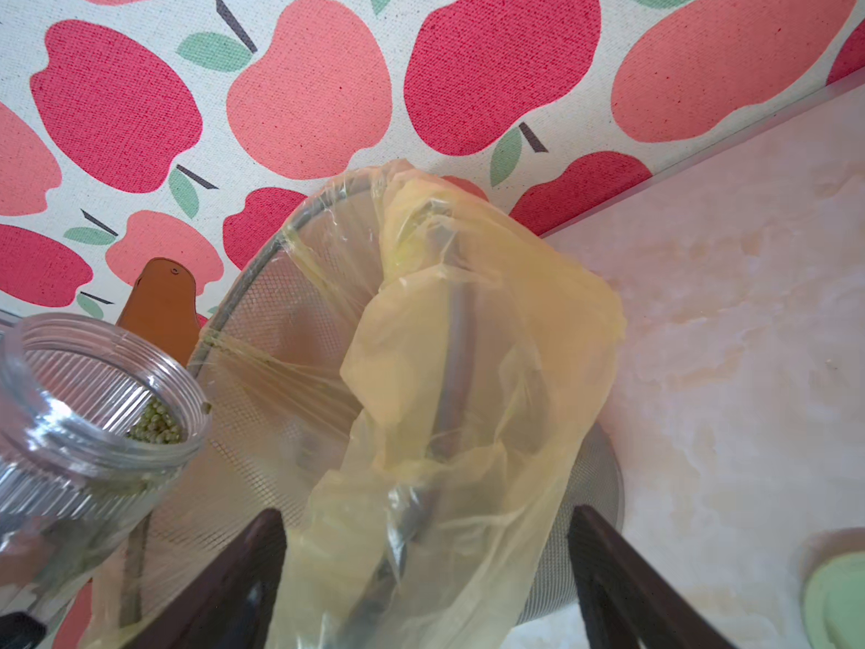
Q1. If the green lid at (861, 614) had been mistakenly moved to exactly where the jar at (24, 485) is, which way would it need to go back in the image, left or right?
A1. right

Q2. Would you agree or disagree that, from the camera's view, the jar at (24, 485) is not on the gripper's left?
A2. disagree

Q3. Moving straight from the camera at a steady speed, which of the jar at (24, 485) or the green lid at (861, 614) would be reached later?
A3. the green lid

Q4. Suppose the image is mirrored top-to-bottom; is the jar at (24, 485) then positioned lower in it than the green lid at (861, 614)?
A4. yes

